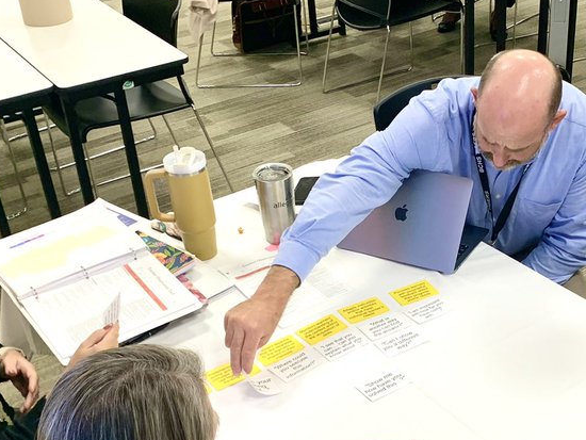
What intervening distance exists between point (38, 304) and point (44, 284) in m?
0.06

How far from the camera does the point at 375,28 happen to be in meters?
4.62

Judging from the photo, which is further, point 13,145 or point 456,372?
point 13,145

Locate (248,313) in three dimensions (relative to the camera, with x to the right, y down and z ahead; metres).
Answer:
(-0.09, 0.19, 1.80)

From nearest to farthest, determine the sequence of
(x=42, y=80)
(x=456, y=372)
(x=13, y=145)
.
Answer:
(x=456, y=372)
(x=42, y=80)
(x=13, y=145)

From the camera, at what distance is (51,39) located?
3773mm

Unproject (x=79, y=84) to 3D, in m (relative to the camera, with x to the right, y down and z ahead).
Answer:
(-0.76, -0.48, 3.34)

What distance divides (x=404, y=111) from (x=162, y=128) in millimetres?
2898

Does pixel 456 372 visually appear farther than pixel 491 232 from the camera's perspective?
No

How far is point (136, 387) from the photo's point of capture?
3.43 feet

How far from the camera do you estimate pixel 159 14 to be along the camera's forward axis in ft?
13.1

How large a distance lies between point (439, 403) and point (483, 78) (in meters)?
0.82

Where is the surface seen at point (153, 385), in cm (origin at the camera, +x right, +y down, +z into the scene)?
(-16, 20, 105)

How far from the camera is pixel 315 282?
6.60 feet

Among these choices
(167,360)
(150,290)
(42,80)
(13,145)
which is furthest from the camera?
(13,145)

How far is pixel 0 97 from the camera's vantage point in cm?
327

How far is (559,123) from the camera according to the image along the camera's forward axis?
213cm

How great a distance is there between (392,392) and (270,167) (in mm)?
710

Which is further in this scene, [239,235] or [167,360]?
[239,235]

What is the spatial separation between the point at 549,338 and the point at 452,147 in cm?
66

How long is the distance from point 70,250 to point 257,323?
0.61 m

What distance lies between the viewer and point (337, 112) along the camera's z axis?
4863 mm

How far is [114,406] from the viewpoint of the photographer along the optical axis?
1.03 m
